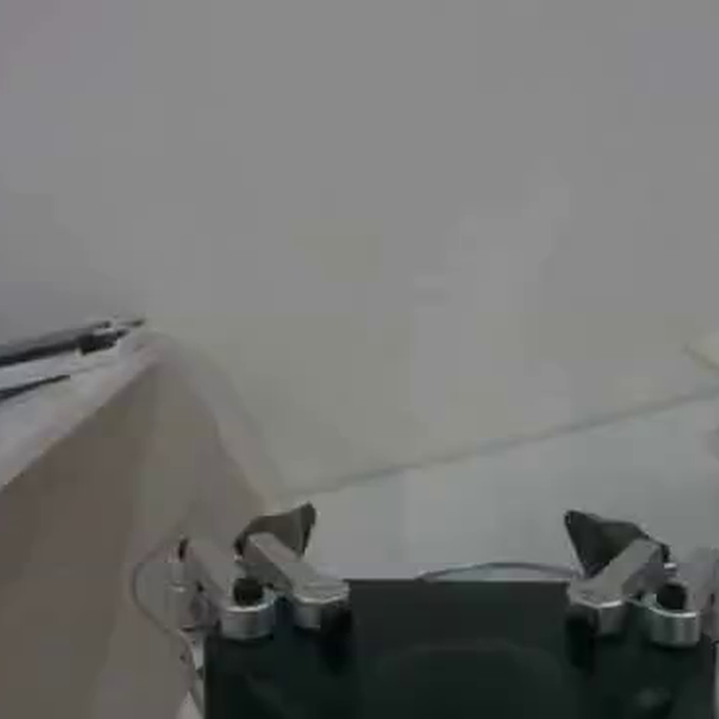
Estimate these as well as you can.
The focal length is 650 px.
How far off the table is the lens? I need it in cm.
Approximately 33.0 cm.
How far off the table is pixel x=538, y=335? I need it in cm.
Approximately 11.1 cm.
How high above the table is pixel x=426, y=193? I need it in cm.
Approximately 27.8 cm.
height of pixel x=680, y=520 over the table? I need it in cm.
Approximately 0.0 cm.
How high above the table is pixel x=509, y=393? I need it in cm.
Approximately 5.7 cm.
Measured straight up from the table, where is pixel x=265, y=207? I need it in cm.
Approximately 30.8 cm.
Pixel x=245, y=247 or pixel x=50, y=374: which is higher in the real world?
Pixel x=245, y=247.
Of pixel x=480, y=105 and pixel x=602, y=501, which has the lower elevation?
Pixel x=602, y=501.
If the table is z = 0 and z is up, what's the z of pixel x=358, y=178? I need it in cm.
Approximately 30.9 cm.
